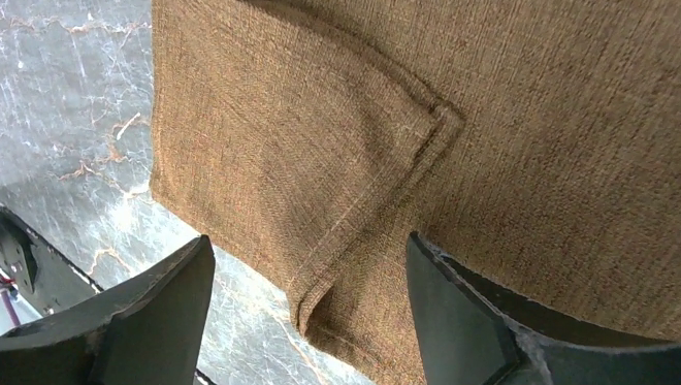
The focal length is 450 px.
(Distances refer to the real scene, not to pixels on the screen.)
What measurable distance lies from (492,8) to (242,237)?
145 millimetres

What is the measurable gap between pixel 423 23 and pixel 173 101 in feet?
0.411

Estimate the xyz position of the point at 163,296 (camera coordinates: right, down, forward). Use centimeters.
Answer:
(-3.9, 2.3, 9.5)

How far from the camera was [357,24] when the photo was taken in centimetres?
14.4

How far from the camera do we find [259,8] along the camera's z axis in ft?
0.464

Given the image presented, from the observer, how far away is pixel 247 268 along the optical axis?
22.7 cm

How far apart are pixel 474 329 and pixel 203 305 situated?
0.264 ft

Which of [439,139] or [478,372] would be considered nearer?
[478,372]

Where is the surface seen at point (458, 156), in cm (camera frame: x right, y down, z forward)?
(3.6, -1.1, 13.9)

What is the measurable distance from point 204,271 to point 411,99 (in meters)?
0.081

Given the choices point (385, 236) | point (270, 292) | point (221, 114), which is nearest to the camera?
point (385, 236)

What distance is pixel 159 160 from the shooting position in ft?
0.735

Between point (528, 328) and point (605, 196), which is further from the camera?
point (605, 196)

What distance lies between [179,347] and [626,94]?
0.124m

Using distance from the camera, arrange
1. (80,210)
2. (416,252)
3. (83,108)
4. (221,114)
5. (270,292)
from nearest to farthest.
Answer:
1. (416,252)
2. (221,114)
3. (270,292)
4. (83,108)
5. (80,210)

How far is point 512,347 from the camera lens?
0.072 metres

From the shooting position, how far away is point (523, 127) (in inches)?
4.98

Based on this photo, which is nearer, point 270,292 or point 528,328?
point 528,328

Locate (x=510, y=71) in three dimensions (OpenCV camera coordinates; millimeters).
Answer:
(46, -33, 125)

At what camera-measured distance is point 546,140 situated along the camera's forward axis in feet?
0.407

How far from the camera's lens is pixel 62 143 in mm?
294

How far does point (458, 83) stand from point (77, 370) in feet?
0.381

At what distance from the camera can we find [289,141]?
16.1 cm
